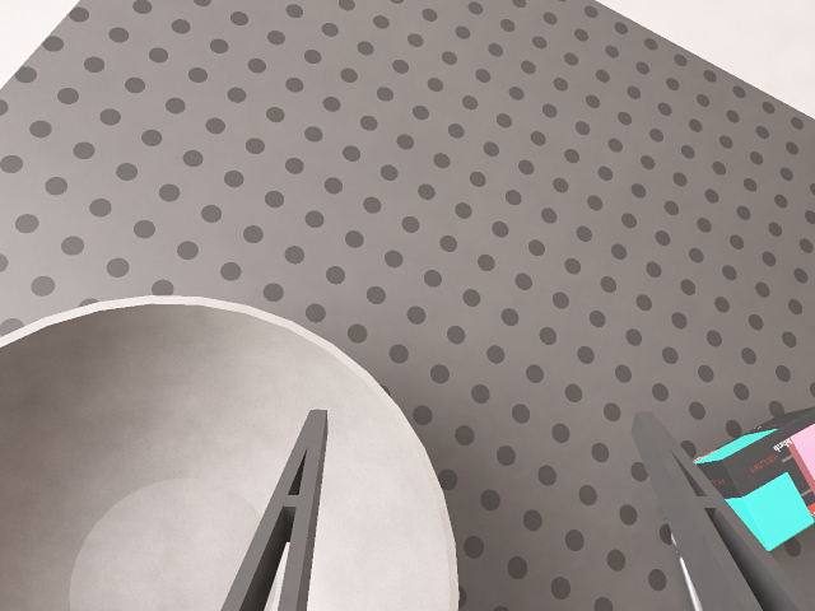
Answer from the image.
Prompt: Checking: how far is the box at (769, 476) from my camera right now?
Response: 0.30 metres

Prompt: Left of the end effector or right of it, where's the box?
Response: right

Prompt: Of the bowl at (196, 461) and the point at (396, 13), which is nearer to your fingertips?
Response: the bowl

Prompt: Is the point at (251, 503) found on the right side of the jaws from the camera's view? Answer yes or no.
Response: no

Prompt: How far should the end effector advance along its axis to be level with the point at (464, 217)?
Response: 0.20 metres

